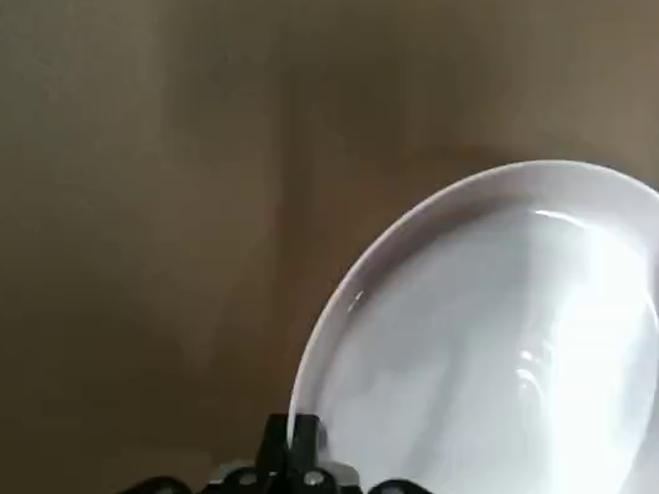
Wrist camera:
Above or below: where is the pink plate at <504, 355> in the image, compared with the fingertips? above
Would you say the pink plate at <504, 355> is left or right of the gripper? right
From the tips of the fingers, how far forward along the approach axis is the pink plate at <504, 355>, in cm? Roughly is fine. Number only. 2
